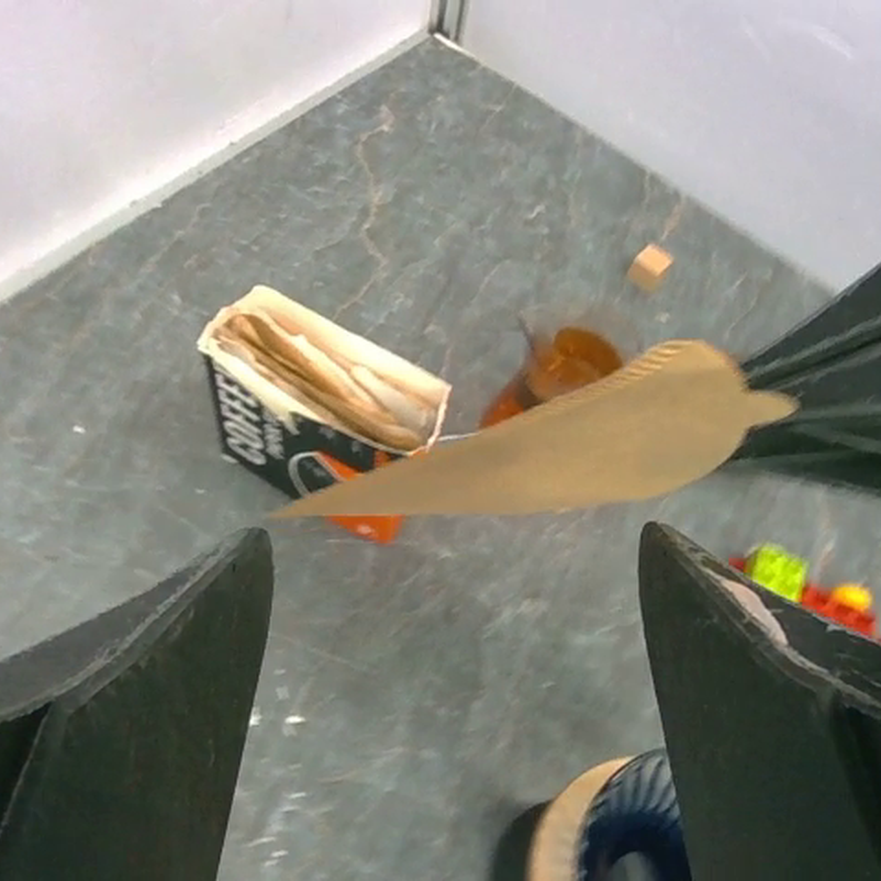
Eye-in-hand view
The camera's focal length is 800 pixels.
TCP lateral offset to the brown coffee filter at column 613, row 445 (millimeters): 36 right
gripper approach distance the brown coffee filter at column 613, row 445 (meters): 0.031
